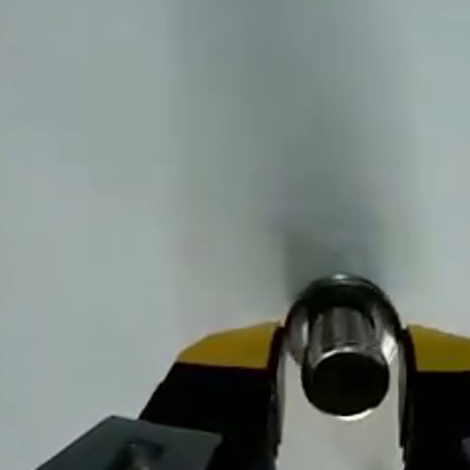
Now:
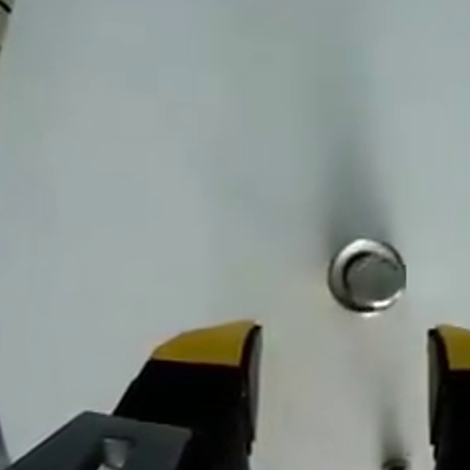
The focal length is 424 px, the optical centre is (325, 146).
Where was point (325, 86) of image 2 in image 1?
[289, 46]
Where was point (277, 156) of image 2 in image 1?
[224, 146]
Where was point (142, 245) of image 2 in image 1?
[63, 268]
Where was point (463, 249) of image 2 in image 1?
out of view
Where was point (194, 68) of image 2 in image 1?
[119, 32]
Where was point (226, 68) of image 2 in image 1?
[158, 29]
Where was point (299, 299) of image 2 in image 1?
hidden
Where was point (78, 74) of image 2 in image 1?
out of view
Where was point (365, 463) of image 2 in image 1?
out of view
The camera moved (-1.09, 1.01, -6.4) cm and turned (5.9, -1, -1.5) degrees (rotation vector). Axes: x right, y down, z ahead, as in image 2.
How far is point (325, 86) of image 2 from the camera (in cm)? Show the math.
Match in image 1: (289, 46)
Lens distortion: small
Corrected for the turn = (289, 46) rotated by (-5.9, 1, 1.5) degrees = (299, 90)
Disparity in x = 299 − 325 = -26 px
Pixels from centre = 299 − 325 = -26 px
Depth = (focal length × move right − pixels from centre × move ahead) / disparity = (424 × (-1.09) − (-26) × (-6.4)) / (-26) = (-462.16 − 166.4) / (-26) = -628.56 / (-26) = 24.2 cm
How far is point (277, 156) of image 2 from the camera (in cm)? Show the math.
Match in image 1: (224, 146)
Lens distortion: small
Corrected for the turn = (224, 146) rotated by (-5.9, 1, 1.5) degrees = (231, 187)
Disparity in x = 231 − 277 = -46 px
Pixels from centre = 231 − 325 = -94 px
Depth = (focal length × move right − pixels from centre × move ahead) / disparity = (424 × (-1.09) − (-94) × (-6.4)) / (-46) = (-462.16 − 601.6) / (-46) = -1063.76 / (-46) = 23.1 cm
